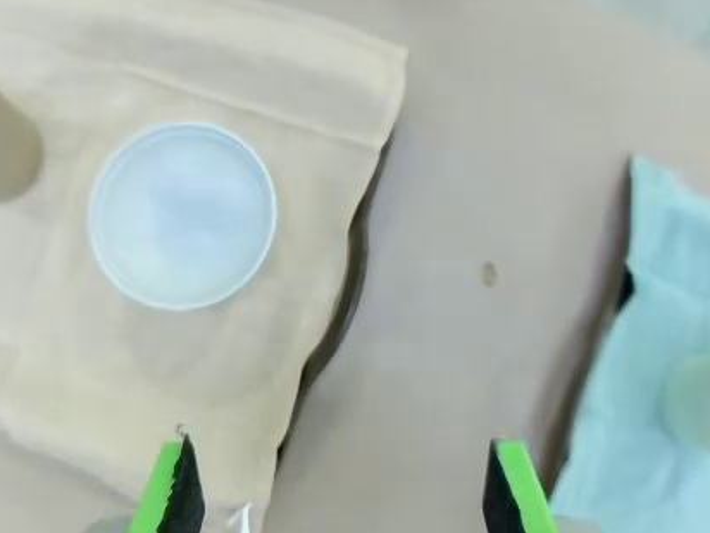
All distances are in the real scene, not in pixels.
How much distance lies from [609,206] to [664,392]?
0.462ft

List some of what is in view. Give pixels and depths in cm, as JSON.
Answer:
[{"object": "white bowl", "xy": [183, 216], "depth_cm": 39.8}]

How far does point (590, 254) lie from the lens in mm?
426

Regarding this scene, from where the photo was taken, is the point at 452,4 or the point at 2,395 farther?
the point at 452,4

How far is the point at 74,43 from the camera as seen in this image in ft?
1.378

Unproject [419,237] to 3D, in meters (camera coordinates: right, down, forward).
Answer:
(0.044, -0.020, 0.422)

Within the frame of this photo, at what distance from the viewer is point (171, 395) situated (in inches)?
15.62

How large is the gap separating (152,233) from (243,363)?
10.4 centimetres

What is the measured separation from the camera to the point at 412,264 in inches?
16.54

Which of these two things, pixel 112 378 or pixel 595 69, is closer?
pixel 112 378

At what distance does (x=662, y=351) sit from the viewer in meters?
0.413

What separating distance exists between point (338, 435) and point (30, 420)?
0.214m

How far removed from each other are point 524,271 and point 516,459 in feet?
0.990

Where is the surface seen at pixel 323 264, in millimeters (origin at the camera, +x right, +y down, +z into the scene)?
(-21, -1, 407)

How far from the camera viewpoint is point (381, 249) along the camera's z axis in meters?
0.421

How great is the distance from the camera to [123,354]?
39.9 centimetres

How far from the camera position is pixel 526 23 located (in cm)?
44.1
